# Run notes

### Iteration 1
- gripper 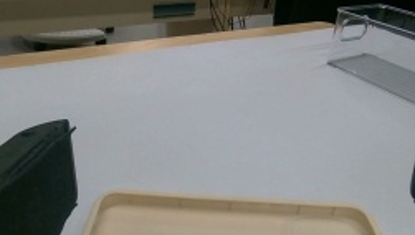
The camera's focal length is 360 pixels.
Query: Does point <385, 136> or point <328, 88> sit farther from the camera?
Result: Point <328, 88>
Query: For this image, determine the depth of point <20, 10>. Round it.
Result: 1.31 metres
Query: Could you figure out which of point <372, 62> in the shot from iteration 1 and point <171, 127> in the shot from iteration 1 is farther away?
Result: Point <372, 62> in the shot from iteration 1
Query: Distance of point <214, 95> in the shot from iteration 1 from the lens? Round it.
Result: 0.38 metres

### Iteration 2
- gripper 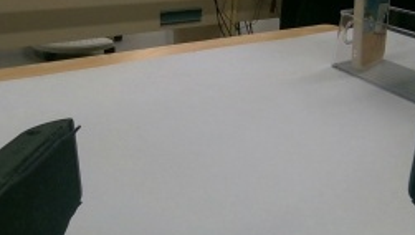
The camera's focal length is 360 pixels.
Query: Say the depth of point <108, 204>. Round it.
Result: 0.24 metres
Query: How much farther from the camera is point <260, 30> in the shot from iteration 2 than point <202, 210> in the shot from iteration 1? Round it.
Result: 1.69 metres
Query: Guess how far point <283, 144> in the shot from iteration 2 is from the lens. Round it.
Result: 0.31 metres
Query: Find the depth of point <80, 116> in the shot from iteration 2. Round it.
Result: 0.34 metres
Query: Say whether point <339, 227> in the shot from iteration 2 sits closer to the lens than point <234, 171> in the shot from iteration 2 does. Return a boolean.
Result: True
